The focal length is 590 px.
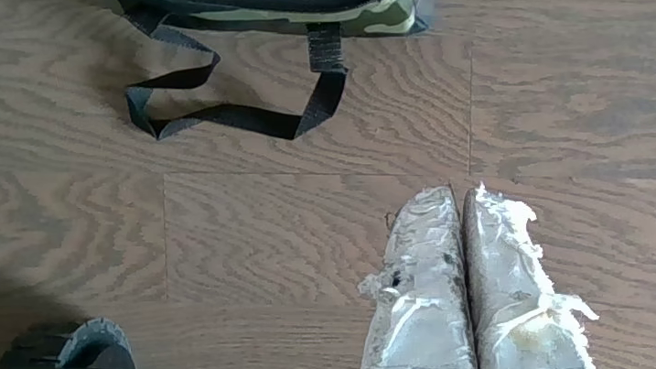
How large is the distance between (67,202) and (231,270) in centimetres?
17.8

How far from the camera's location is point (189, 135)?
602mm

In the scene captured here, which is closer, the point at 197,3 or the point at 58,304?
the point at 197,3

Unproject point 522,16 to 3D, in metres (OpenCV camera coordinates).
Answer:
(0.184, -0.157, 0.549)

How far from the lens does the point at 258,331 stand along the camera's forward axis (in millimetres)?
589

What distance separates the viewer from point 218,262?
23.47 inches

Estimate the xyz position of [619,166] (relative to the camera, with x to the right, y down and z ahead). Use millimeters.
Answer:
(276, -18, 528)

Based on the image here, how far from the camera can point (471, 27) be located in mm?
557

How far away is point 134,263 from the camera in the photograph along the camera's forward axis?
61.1 cm

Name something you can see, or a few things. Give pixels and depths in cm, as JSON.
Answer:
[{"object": "bag", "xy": [387, 12], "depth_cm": 43.6}]

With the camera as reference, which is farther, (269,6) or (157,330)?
(157,330)

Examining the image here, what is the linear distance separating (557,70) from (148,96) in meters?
0.39

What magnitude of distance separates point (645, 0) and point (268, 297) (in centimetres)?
45.7

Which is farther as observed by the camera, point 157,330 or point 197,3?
point 157,330

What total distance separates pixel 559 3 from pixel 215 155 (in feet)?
1.18

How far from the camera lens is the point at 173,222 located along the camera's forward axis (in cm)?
60.4

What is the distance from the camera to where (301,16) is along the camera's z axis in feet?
1.42

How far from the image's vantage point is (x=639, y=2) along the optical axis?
52.9 cm
